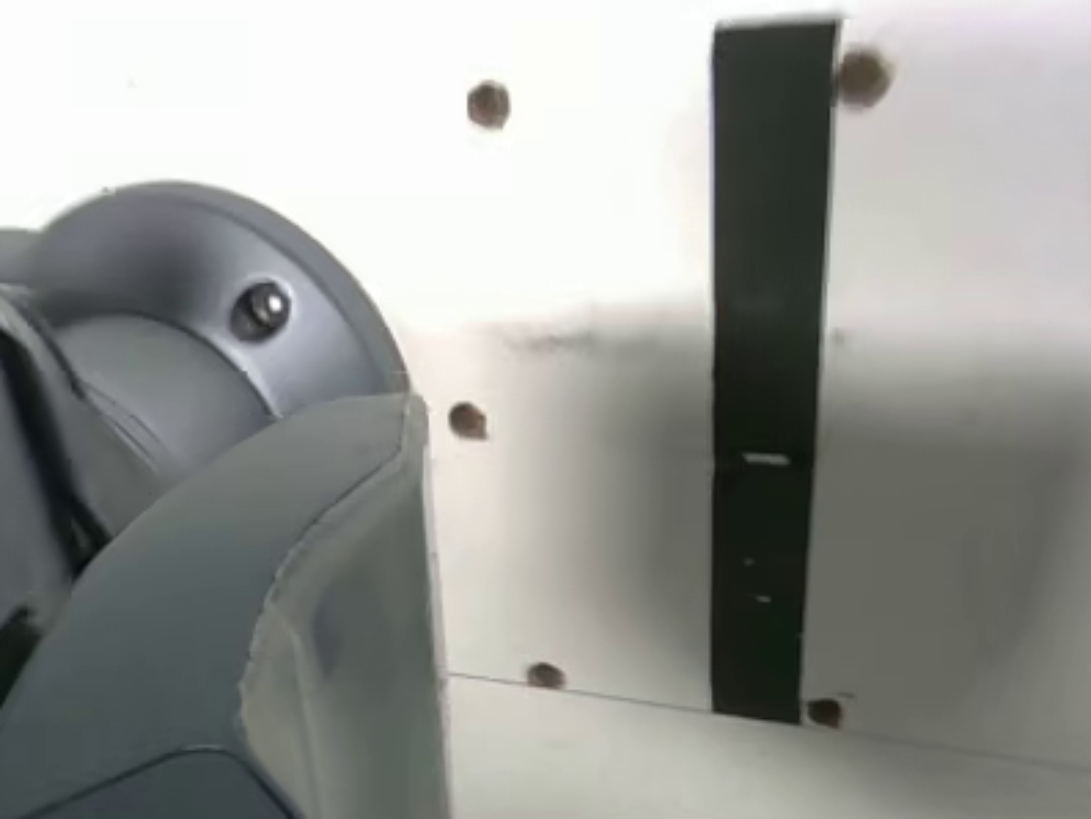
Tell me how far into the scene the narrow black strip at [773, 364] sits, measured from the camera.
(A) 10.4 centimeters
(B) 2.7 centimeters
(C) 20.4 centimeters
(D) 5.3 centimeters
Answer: C
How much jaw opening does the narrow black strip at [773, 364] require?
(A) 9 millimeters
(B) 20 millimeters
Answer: B
